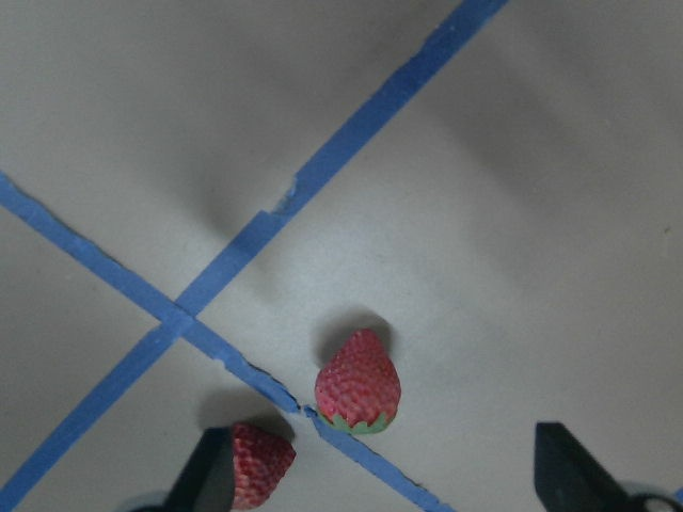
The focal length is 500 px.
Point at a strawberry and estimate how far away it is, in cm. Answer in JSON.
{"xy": [356, 386], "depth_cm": 17.1}
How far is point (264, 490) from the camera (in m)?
0.184
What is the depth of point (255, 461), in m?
0.182
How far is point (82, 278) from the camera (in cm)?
17.6
